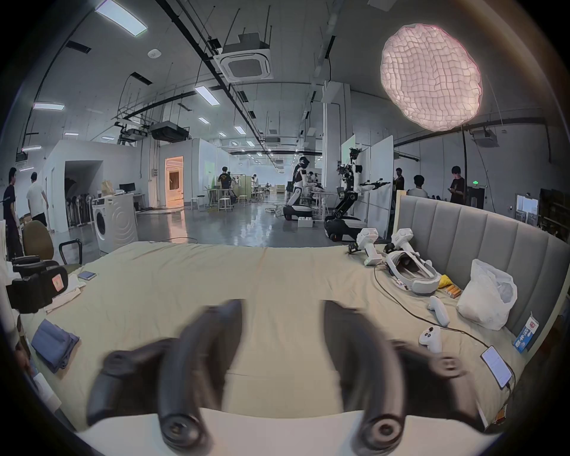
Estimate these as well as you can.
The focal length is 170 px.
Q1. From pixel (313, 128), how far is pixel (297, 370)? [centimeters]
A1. roughly 736.7 centimeters

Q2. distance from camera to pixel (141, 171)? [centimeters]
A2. roughly 501.4 centimeters

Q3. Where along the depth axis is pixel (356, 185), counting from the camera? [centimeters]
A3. roughly 234.7 centimeters

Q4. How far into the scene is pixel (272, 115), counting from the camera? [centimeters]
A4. roughly 626.1 centimeters

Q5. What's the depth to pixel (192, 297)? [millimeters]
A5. roughly 489 millimeters

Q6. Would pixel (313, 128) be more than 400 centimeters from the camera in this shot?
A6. yes

